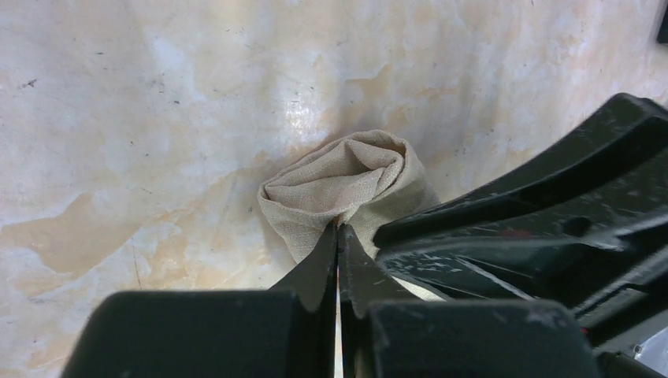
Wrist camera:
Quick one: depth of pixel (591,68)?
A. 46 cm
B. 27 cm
B.
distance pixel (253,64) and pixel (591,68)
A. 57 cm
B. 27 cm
B.
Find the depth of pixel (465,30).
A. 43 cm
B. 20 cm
B.
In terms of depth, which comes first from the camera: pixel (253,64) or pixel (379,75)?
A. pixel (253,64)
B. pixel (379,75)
A.
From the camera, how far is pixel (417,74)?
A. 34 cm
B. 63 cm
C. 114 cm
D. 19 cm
D.
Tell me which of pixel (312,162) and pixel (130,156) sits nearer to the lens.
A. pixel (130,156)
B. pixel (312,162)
A.
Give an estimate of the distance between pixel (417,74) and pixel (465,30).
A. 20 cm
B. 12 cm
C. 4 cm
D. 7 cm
C.
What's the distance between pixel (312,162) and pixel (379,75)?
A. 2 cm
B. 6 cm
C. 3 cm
B.
